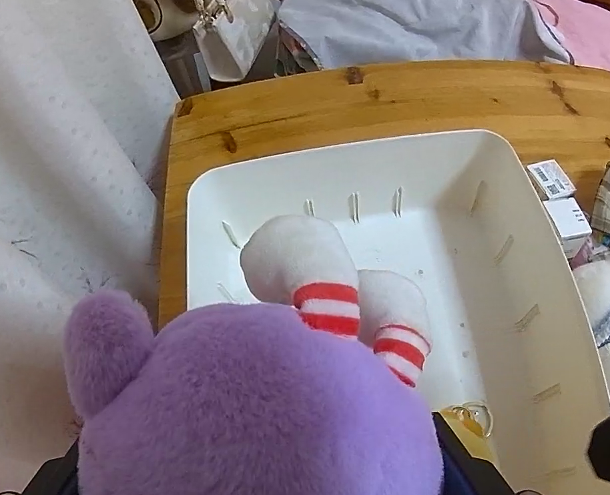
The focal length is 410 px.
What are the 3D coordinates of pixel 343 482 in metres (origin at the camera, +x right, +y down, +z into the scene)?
(0.009, 0.046, 0.072)

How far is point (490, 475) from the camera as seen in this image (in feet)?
0.259

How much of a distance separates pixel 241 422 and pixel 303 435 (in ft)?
0.042

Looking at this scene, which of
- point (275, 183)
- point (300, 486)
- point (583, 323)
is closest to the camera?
point (300, 486)

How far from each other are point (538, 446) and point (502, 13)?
76.9cm

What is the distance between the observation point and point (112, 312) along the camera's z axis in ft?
0.276

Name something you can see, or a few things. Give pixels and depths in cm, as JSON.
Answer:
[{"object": "purple plush toy", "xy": [255, 462], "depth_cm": 7.1}, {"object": "white bin", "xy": [562, 289], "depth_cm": 23.0}]

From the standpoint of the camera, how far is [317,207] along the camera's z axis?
0.342m

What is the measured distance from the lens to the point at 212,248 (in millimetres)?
309

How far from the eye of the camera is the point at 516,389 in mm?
267

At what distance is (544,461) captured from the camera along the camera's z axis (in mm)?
224

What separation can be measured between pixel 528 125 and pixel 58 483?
536 millimetres

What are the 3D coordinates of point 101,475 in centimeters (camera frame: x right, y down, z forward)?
(-4.4, 4.9, 7.1)

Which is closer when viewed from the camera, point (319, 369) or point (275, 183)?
point (319, 369)

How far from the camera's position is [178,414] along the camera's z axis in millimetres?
73

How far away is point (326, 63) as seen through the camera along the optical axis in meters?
0.665

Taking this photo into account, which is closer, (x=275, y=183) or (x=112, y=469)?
(x=112, y=469)

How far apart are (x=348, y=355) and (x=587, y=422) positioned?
207mm
